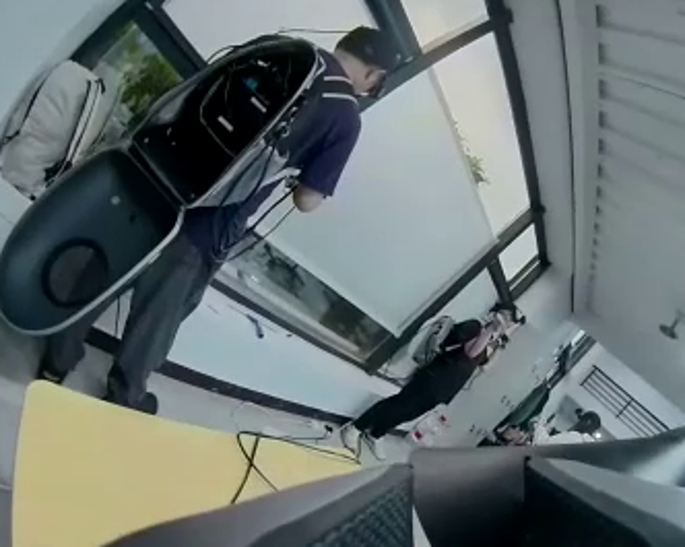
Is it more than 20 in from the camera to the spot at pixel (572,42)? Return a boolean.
True
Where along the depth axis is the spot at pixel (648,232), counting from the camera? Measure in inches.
~66.2 in.
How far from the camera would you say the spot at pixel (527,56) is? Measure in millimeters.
~1524 mm.
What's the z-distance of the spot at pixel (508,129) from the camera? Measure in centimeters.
~196.8 cm.
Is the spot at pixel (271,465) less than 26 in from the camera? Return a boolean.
True
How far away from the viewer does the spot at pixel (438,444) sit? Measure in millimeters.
~2696 mm.
